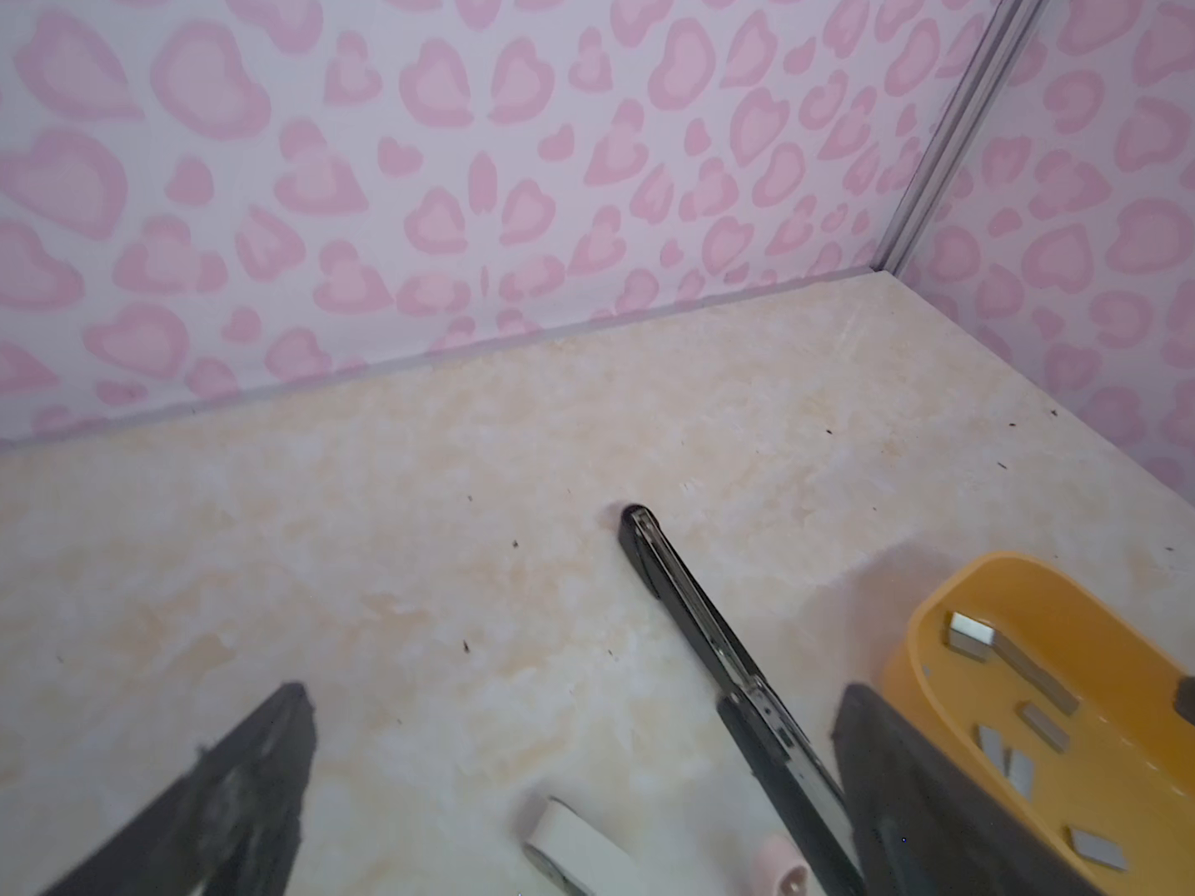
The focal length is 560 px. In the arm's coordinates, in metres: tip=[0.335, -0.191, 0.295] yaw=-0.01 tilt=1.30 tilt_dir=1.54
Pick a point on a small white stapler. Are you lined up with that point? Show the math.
Small white stapler: at (567, 843)
Spot straight below the gripper: below the image
Error right in the image ≈ 0.027 m
Error up in the image ≈ 0.039 m
Image right, in the arm's axes = (cos(yaw), sin(yaw)) = (cos(-0.01), sin(-0.01)) = (1.000, -0.010)
Image up, in the arm's axes = (-sin(yaw), cos(yaw)) = (0.010, 1.000)
Move = error right × image right + error up × image up = 0.027 × (1.000, -0.010) + 0.039 × (0.010, 1.000) = (0.027, 0.039) m
Target = tip + move = (0.335, -0.191) + (0.027, 0.039) = (0.362, -0.152) m
Distance to move = √(0.027² + 0.039²) = 0.047 m
Lined up (within 0.02 m)? 0.047 ≥ 0.02, so no
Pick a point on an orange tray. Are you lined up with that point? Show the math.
Orange tray: at (916, 667)
Spot straight below the gripper: below the image
Error right in the image ≈ 0.230 m
Error up in the image ≈ 0.108 m
Image right, in the arm's axes = (cos(yaw), sin(yaw)) = (cos(-0.01), sin(-0.01)) = (1.000, -0.010)
Image up, in the arm's axes = (-sin(yaw), cos(yaw)) = (0.010, 1.000)
Move = error right × image right + error up × image up = 0.230 × (1.000, -0.010) + 0.108 × (0.010, 1.000) = (0.231, 0.106) m
Target = tip + move = (0.335, -0.191) + (0.231, 0.106) = (0.566, -0.085) m
Distance to move = √(0.231² + 0.106²) = 0.254 m
Lined up (within 0.02 m)? 0.254 ≥ 0.02, so no
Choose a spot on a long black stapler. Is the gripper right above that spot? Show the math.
Long black stapler: at (699, 633)
Spot straight below the gripper: below the image
Error right in the image ≈ 0.115 m
Error up in the image ≈ 0.144 m
Image right, in the arm's axes = (cos(yaw), sin(yaw)) = (cos(-0.01), sin(-0.01)) = (1.000, -0.010)
Image up, in the arm's axes = (-sin(yaw), cos(yaw)) = (0.010, 1.000)
Move = error right × image right + error up × image up = 0.115 × (1.000, -0.010) + 0.144 × (0.010, 1.000) = (0.116, 0.143) m
Target = tip + move = (0.335, -0.191) + (0.116, 0.143) = (0.451, -0.048) m
Distance to move = √(0.116² + 0.143²) = 0.184 m
Lined up (within 0.02 m)? 0.184 ≥ 0.02, so no
